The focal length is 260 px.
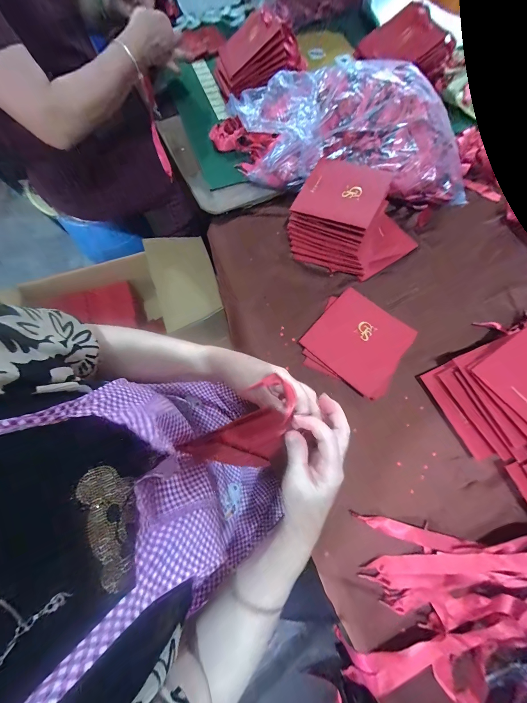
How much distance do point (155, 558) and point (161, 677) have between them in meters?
0.09

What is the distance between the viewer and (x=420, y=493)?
0.38 metres

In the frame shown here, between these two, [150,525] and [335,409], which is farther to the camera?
[335,409]

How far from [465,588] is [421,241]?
0.56 metres

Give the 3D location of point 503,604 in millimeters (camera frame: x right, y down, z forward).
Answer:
(290, 305, 314)

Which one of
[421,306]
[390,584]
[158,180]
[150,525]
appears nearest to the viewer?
[150,525]

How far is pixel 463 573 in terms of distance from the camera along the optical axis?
34.1cm

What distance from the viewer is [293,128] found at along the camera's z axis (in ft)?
1.49

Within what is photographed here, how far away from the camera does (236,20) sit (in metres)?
0.72

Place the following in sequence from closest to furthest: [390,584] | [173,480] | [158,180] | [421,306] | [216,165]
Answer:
1. [173,480]
2. [390,584]
3. [421,306]
4. [216,165]
5. [158,180]

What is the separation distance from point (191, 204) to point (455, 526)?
90.6cm

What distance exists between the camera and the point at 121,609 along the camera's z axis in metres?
0.18

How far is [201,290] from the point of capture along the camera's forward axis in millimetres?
994

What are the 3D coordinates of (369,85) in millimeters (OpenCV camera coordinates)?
(191, -479, 470)

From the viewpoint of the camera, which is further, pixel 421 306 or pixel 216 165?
pixel 216 165

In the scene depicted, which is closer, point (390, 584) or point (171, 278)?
point (390, 584)

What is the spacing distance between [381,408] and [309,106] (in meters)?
0.53

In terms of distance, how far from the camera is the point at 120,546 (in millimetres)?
208

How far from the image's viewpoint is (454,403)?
399mm

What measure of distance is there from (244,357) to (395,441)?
0.899ft

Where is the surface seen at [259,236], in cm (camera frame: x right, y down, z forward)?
(-0.7, -22.4, 51.0)

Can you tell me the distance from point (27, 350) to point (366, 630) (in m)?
0.50

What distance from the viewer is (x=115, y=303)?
0.90 meters
